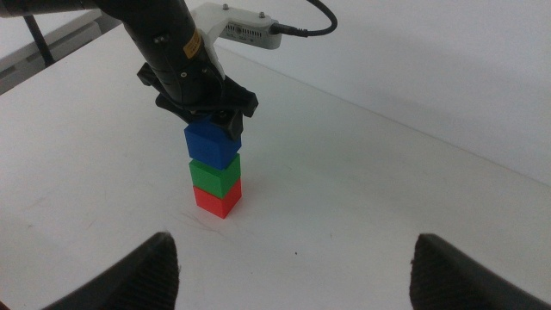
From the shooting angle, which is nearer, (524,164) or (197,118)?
(197,118)

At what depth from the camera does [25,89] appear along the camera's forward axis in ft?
2.440

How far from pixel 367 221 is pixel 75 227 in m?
0.431

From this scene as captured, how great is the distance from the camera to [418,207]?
618 millimetres

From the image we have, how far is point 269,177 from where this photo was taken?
64.0 centimetres

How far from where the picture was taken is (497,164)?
0.680m

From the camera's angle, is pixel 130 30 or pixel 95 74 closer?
pixel 130 30

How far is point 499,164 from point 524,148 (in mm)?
54

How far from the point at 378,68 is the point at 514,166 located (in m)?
0.285

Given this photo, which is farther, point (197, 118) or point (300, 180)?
point (300, 180)

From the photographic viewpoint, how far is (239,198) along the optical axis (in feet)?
1.988

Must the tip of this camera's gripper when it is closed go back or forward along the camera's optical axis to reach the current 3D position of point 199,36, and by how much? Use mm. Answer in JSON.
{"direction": "forward", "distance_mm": 218}

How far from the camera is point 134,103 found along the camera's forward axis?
731 mm

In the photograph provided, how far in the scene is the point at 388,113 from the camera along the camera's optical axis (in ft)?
2.418

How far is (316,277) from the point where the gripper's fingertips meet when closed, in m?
0.440

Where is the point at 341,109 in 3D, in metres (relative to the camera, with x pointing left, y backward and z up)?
(-0.125, -0.748, 0.086)

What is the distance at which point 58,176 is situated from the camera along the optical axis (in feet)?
2.036

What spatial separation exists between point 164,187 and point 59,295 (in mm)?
201

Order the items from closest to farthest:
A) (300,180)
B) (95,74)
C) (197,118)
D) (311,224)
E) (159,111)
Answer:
(197,118) → (311,224) → (300,180) → (159,111) → (95,74)

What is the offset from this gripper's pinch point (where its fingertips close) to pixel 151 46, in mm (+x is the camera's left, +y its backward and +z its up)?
(106, -194, 118)

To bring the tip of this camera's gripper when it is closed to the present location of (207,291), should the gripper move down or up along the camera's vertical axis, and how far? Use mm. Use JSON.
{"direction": "down", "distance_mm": 149}

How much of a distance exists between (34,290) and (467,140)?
0.701m

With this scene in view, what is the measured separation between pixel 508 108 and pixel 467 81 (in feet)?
0.245

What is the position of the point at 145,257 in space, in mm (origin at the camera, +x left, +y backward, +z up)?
(32, -96, -25)

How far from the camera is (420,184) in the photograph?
646mm

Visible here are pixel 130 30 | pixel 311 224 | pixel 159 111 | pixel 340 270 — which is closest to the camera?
pixel 130 30

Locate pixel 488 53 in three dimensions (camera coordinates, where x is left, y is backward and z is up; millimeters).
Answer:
(-309, -569, 147)
